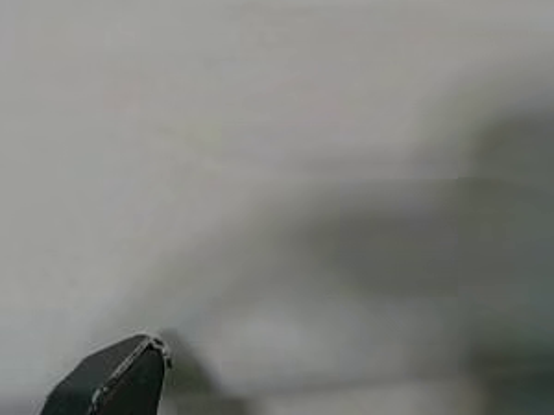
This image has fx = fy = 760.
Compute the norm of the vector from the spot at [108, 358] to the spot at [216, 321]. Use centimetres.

1.8 centimetres.

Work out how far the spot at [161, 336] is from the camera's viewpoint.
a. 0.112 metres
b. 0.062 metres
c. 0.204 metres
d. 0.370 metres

a

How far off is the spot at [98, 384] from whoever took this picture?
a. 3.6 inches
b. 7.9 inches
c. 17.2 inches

a

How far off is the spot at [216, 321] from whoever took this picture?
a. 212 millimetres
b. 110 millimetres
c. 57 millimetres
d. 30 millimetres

b

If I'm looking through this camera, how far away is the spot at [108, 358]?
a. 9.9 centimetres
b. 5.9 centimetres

a

